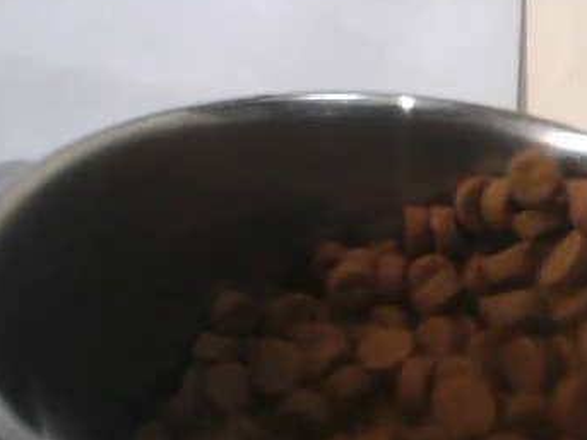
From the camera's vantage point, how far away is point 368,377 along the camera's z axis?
112mm

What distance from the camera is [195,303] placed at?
13.8 centimetres

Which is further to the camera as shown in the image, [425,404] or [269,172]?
[269,172]

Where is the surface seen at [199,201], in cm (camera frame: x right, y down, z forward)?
(-1.5, -0.3, 13.5)

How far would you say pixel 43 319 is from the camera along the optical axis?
0.383 feet

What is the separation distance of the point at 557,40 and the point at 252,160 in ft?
1.043

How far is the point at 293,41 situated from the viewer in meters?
0.364

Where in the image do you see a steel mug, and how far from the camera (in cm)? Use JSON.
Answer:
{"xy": [257, 211], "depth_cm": 13.9}

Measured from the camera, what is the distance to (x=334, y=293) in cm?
13.3

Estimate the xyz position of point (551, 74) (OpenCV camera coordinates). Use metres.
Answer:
(0.129, -0.073, 0.415)

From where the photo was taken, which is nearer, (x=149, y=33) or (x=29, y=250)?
(x=29, y=250)

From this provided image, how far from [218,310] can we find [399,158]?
3.8 centimetres

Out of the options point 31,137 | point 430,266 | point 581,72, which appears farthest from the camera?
point 581,72

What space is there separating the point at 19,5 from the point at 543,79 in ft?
0.807

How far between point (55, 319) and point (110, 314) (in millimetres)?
11

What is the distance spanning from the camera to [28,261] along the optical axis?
113 mm

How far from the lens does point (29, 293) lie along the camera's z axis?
0.372 feet

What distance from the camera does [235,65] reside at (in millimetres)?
354
